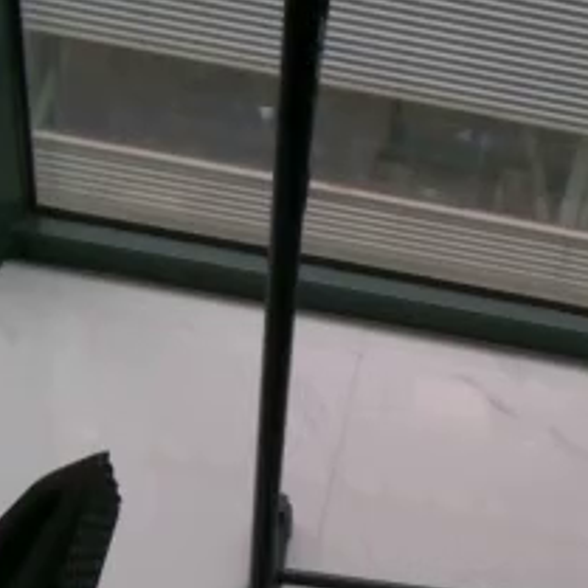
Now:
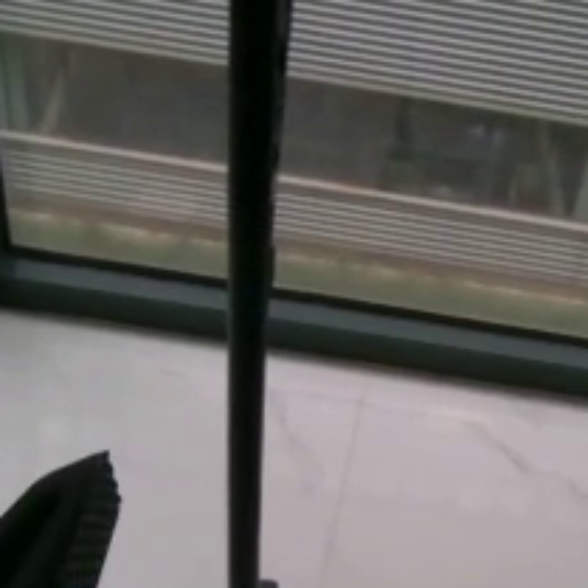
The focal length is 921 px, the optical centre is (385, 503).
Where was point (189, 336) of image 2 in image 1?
[203, 291]
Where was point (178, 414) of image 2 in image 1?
[194, 359]
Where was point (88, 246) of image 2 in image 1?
[109, 209]
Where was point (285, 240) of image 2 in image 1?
hidden
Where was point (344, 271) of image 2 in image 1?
[345, 237]
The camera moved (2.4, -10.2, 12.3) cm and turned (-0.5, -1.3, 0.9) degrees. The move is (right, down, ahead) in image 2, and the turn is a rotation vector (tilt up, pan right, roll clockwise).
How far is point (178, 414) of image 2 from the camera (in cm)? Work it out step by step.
Same point in image 1: (194, 359)
Lens distortion: small
Without the rotation = (194, 359) rotated by (0.5, 1.3, -0.9) degrees = (213, 354)
Parallax in y = 354 - 414 = -60 px
Pixels from centre = 354 - 503 = -149 px
Depth = (focal length × move down - pixels from centre × move ahead) / parallax = (921 × (-10.2) - (-149) × 12.3) / (-60) = (-9394.2 - (-1832.7)) / (-60) = -7561.5 / (-60) = 126.0 cm
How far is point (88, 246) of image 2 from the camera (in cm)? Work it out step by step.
Same point in image 1: (109, 209)
Lens distortion: small
Without the rotation = (109, 209) rotated by (0.5, 1.3, -0.9) degrees = (126, 206)
Parallax in y = 206 - 246 = -40 px
Pixels from centre = 206 - 503 = -297 px
Depth = (focal length × move down - pixels from centre × move ahead) / parallax = (921 × (-10.2) - (-297) × 12.3) / (-40) = (-9394.2 - (-3653.1)) / (-40) = -5741.1 / (-40) = 143.5 cm
